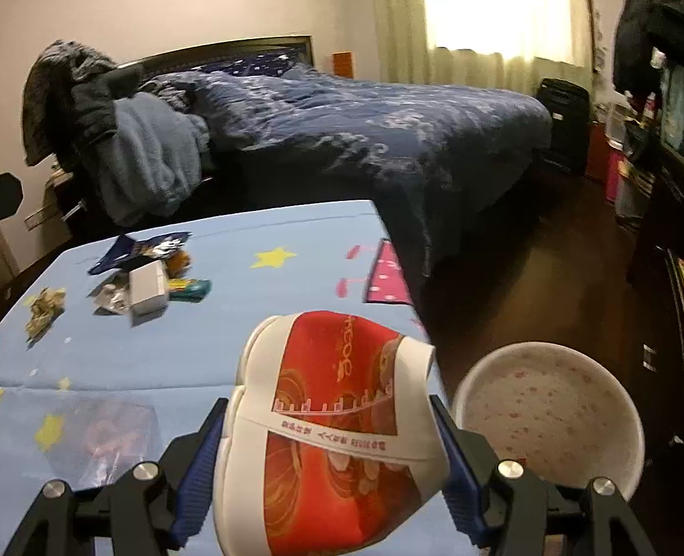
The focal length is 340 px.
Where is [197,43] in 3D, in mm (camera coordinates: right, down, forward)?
(-1038, -1783, 1953)

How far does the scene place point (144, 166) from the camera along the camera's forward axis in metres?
0.702

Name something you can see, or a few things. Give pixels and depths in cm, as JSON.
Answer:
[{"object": "small white box", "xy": [149, 291], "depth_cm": 30.1}, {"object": "desk", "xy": [150, 356], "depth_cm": 25.5}, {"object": "crumpled red-and-white paper cup", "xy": [329, 446], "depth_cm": 8.6}, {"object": "white bin", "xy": [552, 423], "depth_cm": 36.6}]

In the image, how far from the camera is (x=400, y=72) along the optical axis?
9.900 ft

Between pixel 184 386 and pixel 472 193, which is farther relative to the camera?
pixel 472 193

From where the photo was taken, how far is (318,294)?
0.310 meters

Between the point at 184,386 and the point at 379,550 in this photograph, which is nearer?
the point at 379,550

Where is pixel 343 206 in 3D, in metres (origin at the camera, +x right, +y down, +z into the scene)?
(0.002, -0.101, 0.478)

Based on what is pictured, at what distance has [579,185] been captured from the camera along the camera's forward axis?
2.024 meters

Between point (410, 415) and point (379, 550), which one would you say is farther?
point (379, 550)

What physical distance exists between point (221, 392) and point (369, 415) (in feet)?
0.553

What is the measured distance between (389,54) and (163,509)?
3.781 metres

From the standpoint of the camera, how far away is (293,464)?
0.273 feet

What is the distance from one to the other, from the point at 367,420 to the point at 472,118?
93.3 cm

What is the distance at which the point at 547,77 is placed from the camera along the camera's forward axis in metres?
2.123

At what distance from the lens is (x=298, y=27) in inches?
99.13

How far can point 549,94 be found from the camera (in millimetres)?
2014

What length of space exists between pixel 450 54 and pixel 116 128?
3.038 meters
